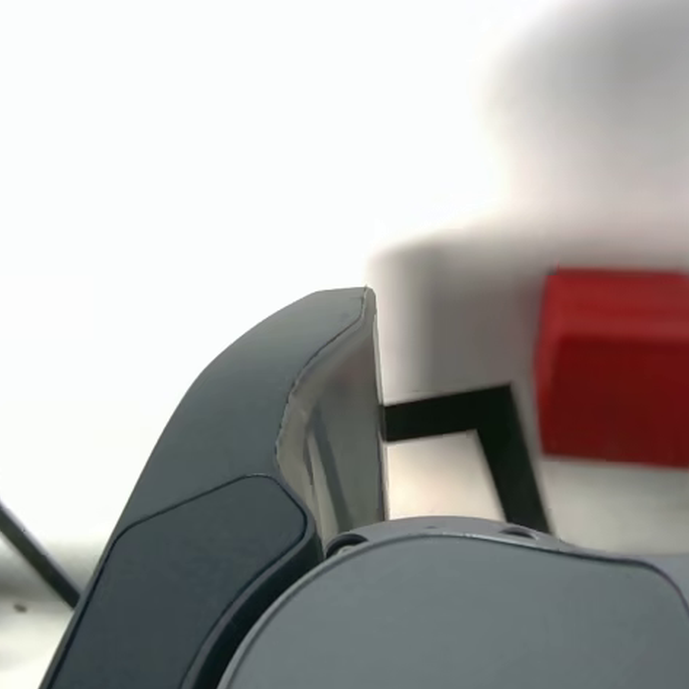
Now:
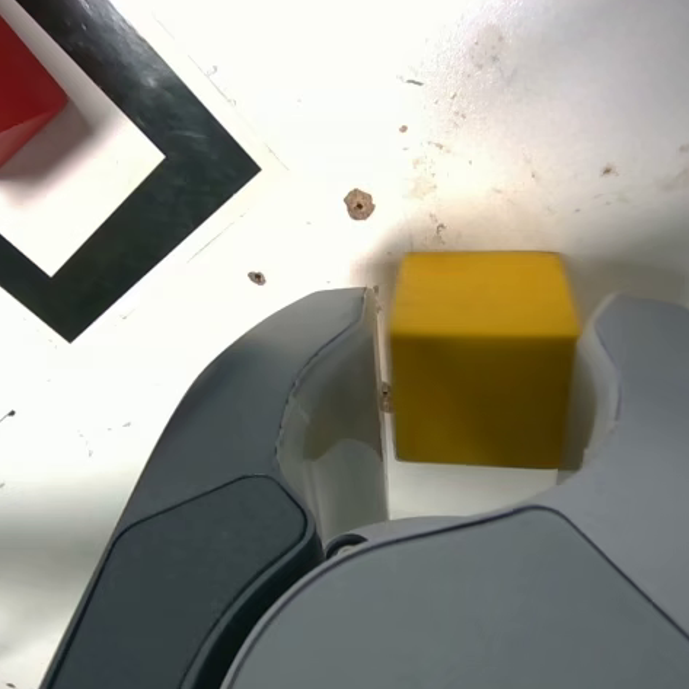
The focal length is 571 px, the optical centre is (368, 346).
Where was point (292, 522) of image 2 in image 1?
on the gripper
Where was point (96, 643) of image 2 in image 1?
on the gripper
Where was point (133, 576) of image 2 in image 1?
on the gripper
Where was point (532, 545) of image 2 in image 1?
on the gripper
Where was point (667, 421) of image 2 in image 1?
out of view
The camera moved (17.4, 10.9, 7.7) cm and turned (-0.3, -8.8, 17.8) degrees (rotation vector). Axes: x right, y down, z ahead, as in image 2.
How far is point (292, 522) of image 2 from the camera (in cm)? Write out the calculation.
Match in image 1: it moves with the camera, so can't triangulate
Estimated depth: about 6.9 cm
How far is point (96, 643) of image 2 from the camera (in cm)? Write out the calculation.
Match in image 1: it moves with the camera, so can't triangulate
Estimated depth: about 5.9 cm
